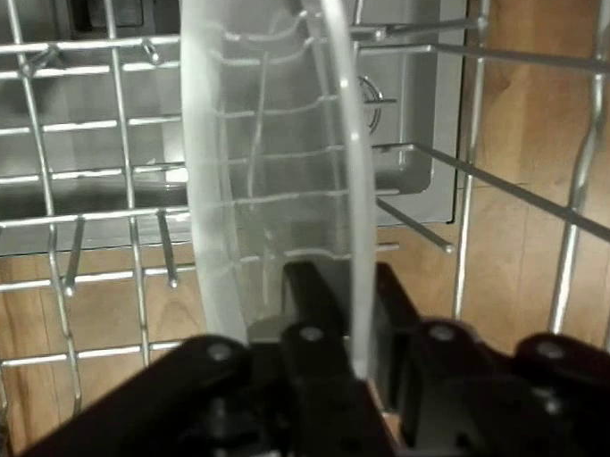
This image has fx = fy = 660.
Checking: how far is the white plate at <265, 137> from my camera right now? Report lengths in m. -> 0.218 m.
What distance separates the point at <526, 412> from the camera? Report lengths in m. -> 0.100 m.
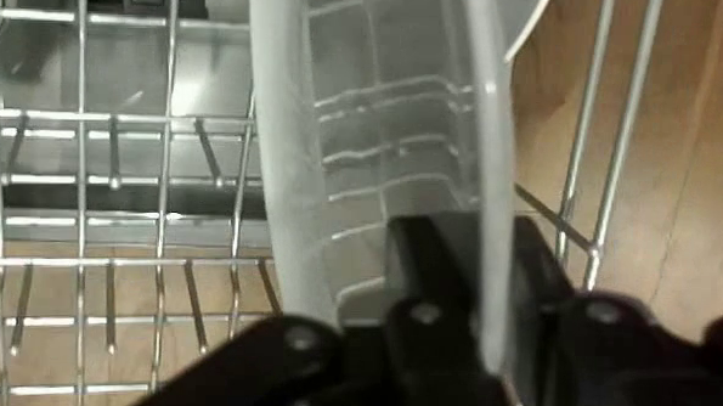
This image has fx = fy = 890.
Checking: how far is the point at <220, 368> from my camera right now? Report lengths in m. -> 0.113 m.
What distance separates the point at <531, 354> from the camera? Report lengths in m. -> 0.144 m.
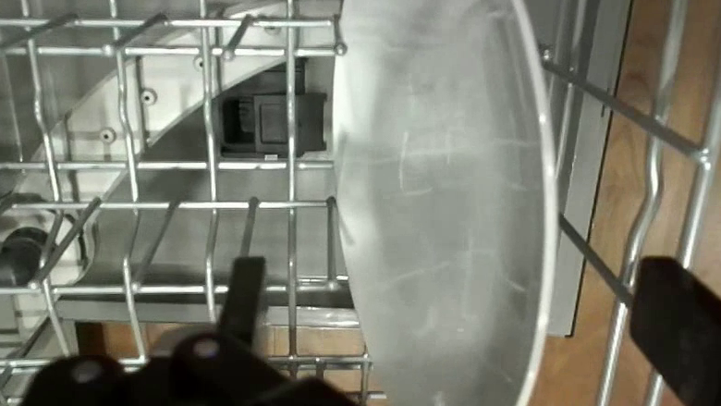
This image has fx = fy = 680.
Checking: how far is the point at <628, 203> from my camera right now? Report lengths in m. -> 0.999 m.
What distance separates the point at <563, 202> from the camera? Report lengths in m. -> 0.769 m.
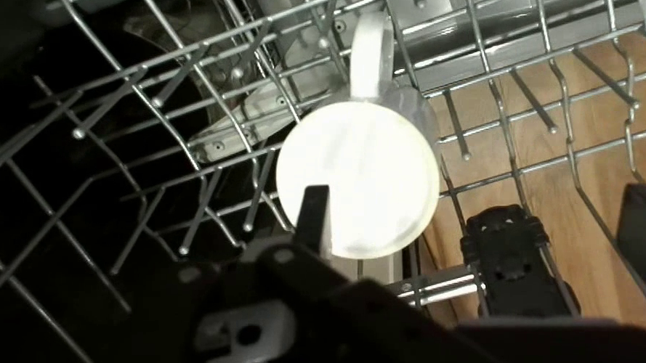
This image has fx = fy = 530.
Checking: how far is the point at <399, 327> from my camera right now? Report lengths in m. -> 0.087 m.
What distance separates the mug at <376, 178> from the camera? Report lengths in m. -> 0.255 m.
